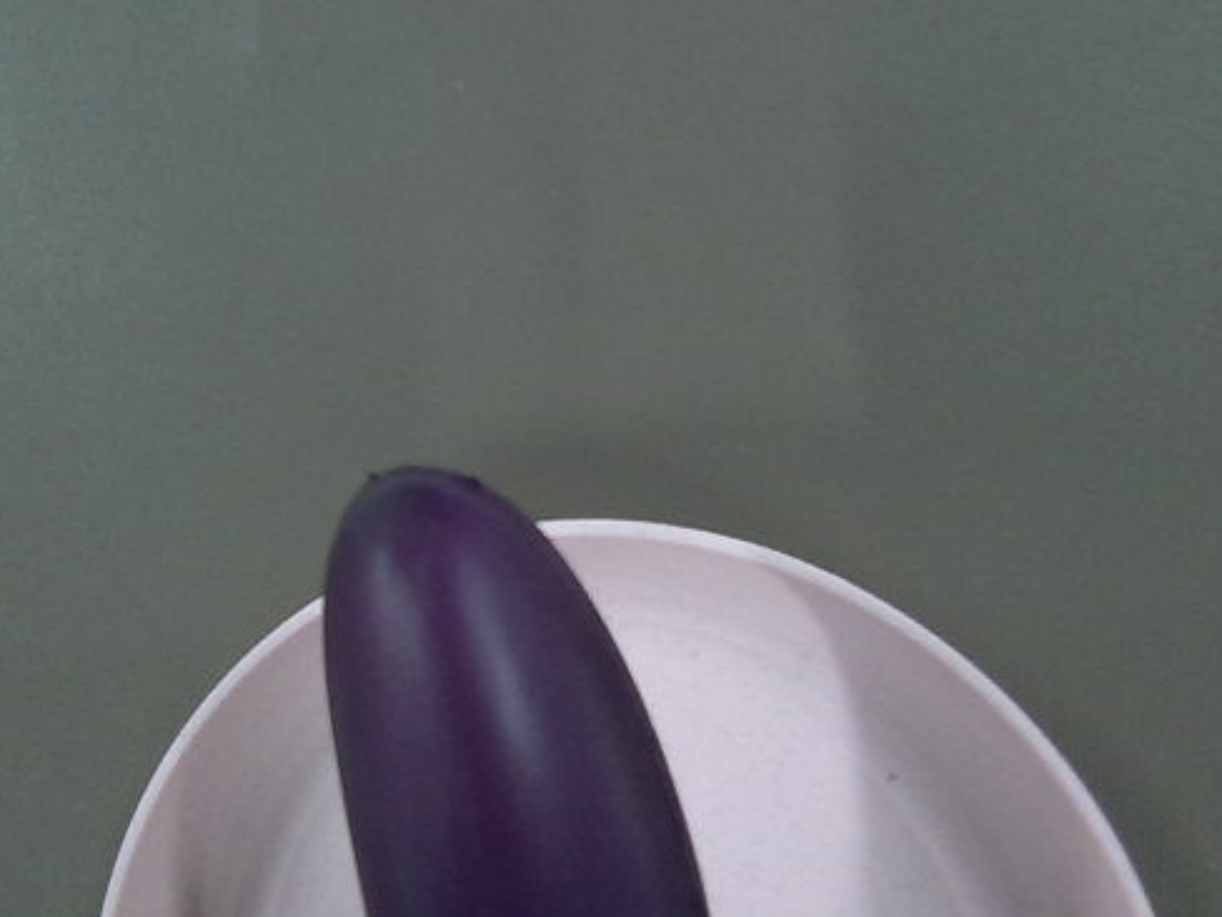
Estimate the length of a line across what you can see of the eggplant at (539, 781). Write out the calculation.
True size ≈ 3.9 cm
Edges: (349, 819), (661, 757)
Size in pixels = √((661 - 349)² + (819 - 757)²) = 318 px
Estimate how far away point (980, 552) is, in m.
0.240
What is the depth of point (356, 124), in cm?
26.9
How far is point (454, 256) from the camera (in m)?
0.263
